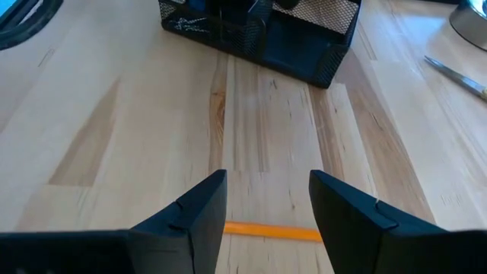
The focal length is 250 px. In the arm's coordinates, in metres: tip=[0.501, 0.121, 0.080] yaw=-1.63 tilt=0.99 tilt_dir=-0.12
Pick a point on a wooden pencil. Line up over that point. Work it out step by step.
Wooden pencil: pixel (270, 230)
Where the gripper would land: (251, 230)
Error right in the image ≈ 0.014 m
Error up in the image ≈ 0.001 m
Image right, in the arm's axes = (cos(yaw), sin(yaw)) = (cos(-1.63), sin(-1.63)) = (-0.059, -0.998)
Image up, in the arm's axes = (-sin(yaw), cos(yaw)) = (0.998, -0.059)
Move = error right × image right + error up × image up = 0.014 × (-0.059, -0.998) + 0.001 × (0.998, -0.059) = (0.000, -0.014) m
Goal = tip + move = (0.501, 0.121) + (0.000, -0.014) = (0.501, 0.107) m
Length of the move = √(0.000² + (-0.014)²) = 0.014 m
Already lined up (within 0.02 m)? 0.014 < 0.02, so yes
